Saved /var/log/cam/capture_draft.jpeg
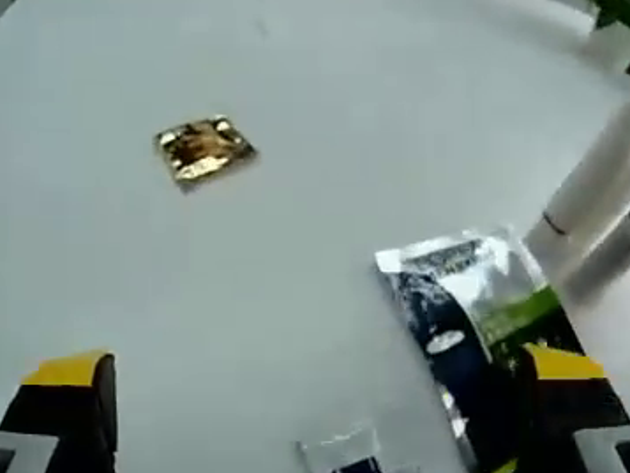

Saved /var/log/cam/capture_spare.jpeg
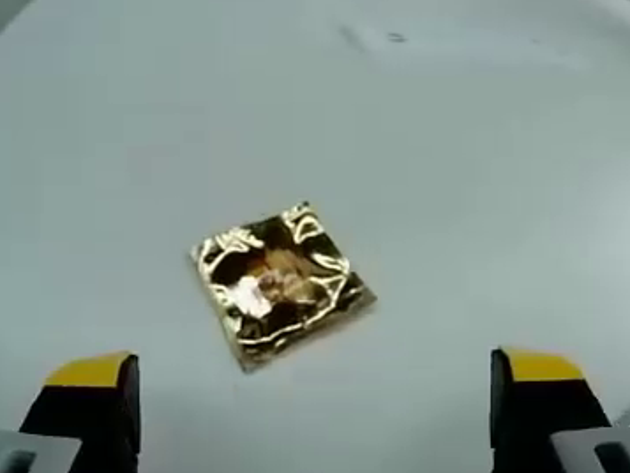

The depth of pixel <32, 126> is 0.214 m.
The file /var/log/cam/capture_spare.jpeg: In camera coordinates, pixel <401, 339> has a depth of 0.153 m.
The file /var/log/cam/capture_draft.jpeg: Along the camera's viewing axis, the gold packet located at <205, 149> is 0.264 m out.
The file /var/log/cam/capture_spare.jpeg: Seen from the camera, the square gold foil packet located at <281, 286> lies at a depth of 0.162 m.
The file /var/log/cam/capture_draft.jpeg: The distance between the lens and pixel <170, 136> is 0.267 m.
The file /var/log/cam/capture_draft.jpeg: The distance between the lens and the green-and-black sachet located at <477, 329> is 0.209 m.
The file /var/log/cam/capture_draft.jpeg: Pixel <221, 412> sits 0.166 m from the camera.
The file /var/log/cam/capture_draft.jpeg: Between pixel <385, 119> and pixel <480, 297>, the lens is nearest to pixel <480, 297>.
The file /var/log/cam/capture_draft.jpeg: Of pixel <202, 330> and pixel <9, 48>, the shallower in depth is pixel <202, 330>.
